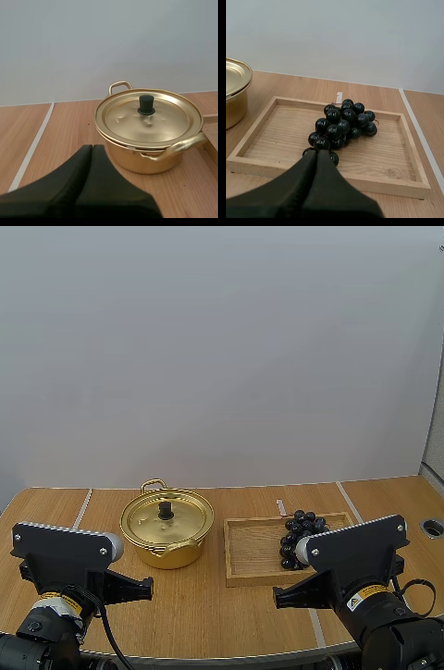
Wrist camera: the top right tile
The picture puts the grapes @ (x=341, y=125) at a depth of 24.4 centimetres.
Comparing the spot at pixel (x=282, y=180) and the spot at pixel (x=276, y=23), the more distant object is the spot at pixel (x=276, y=23).
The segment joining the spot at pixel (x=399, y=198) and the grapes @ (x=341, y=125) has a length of 12.2 centimetres.
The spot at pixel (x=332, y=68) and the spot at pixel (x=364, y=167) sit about 28.9 centimetres from each other.
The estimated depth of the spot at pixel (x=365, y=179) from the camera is 21.8 centimetres.
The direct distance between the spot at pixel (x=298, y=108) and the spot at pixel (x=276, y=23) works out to 21.5 centimetres.
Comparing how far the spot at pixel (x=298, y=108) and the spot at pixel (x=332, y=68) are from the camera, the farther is the spot at pixel (x=332, y=68).
